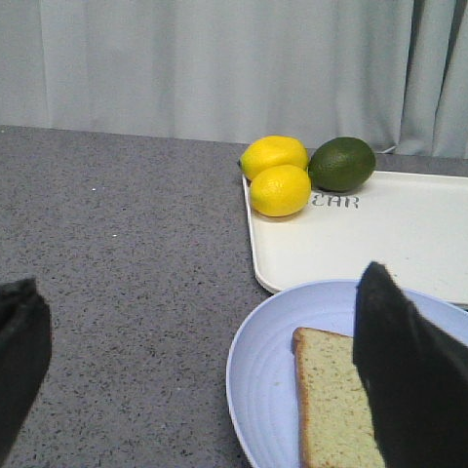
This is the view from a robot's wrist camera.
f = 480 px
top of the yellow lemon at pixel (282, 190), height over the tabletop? approximately 5.2 centimetres
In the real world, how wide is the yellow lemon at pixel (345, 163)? approximately 7.9 centimetres
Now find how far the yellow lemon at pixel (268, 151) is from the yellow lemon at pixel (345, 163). approximately 9.4 centimetres
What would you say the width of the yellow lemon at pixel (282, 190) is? approximately 6.7 centimetres
